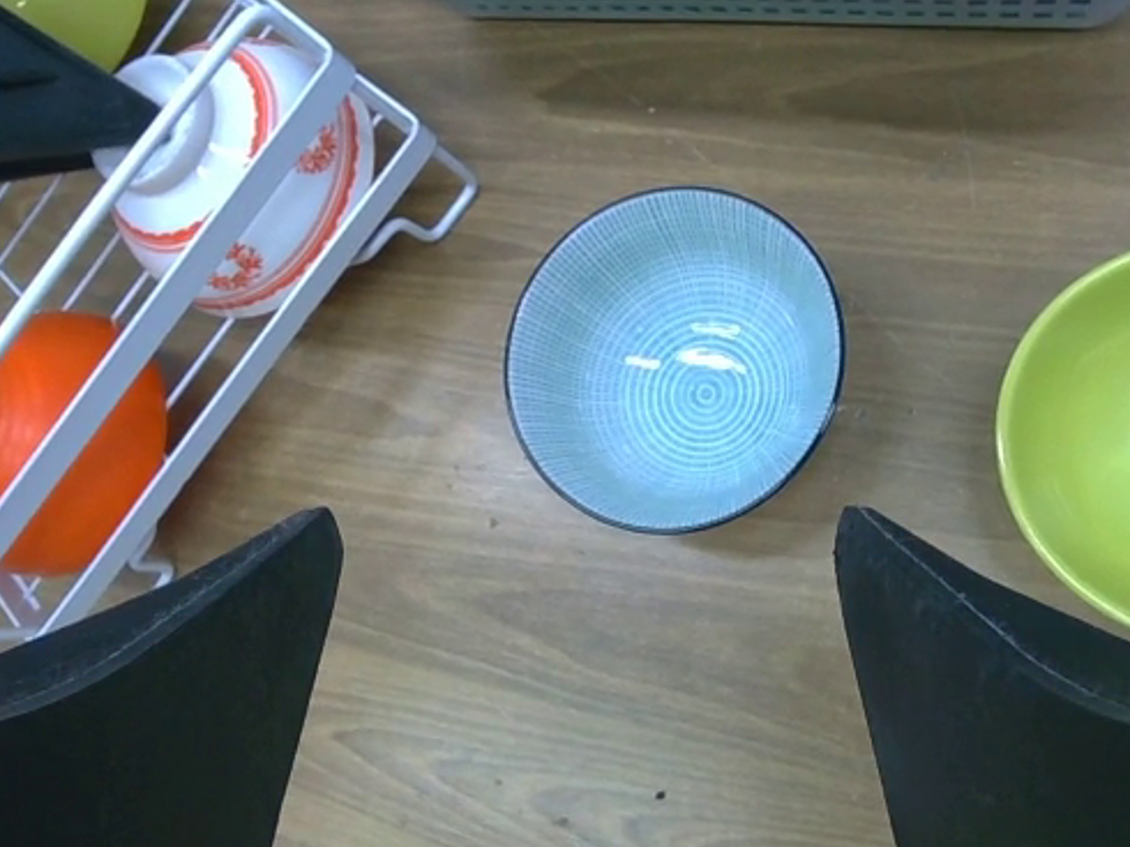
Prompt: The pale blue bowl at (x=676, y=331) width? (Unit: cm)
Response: About 11.0 centimeters.

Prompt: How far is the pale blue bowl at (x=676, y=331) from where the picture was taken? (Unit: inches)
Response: About 12.8 inches.

